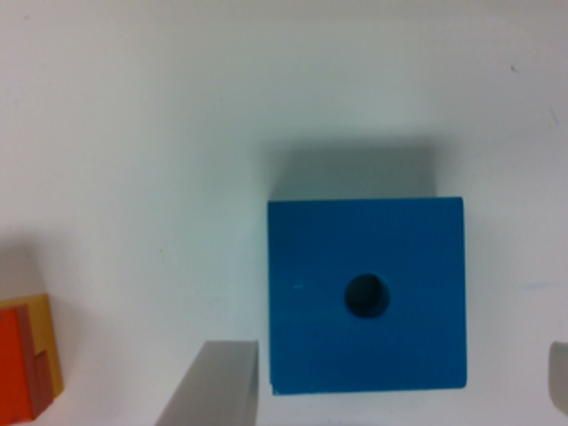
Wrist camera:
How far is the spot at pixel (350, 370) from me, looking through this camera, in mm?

About 191 mm.

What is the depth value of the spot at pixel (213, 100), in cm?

About 21.8 cm.

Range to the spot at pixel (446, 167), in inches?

About 8.8 in.

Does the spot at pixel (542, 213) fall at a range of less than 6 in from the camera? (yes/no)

No.

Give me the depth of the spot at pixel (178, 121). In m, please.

About 0.217 m.

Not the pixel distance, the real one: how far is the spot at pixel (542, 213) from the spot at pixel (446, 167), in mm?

About 44 mm.

